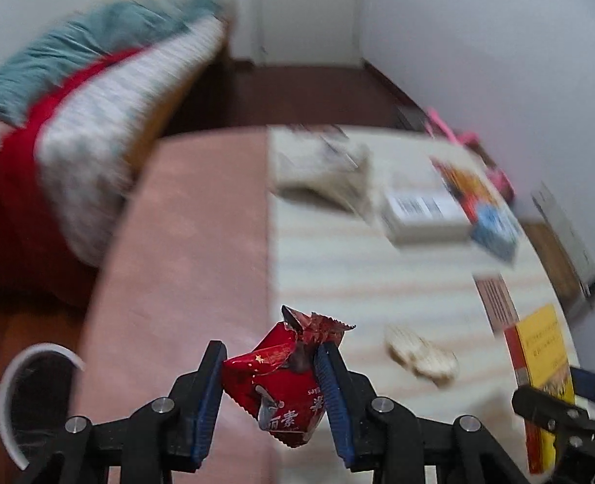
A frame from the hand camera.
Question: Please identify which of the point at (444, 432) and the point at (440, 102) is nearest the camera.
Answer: It's the point at (444, 432).

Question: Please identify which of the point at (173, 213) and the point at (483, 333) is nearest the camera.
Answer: It's the point at (483, 333).

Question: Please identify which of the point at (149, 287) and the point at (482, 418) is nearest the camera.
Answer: It's the point at (482, 418).

